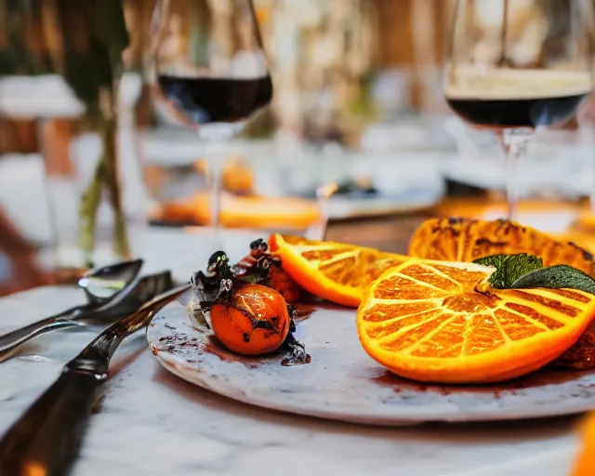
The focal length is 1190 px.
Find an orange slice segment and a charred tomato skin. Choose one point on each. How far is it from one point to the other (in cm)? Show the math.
Orange slice segment: at (332, 267), depth ≈ 52.2 cm
Charred tomato skin: at (251, 320), depth ≈ 45.1 cm
Difference in the image plane ≈ 3.8 cm
Depth difference = 52.2 − 45.1 = 7.1 cm
Straight-line distance = √(difference in the image plane² + depth difference²) = √(3.8² + 7.1²) = 8.1 cm
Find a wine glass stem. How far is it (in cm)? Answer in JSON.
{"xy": [216, 171], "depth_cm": 66.4}
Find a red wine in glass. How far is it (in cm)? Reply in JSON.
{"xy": [217, 97], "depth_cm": 67.0}
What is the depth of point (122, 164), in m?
0.69
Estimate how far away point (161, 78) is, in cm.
67.4
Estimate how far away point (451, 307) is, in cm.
44.5
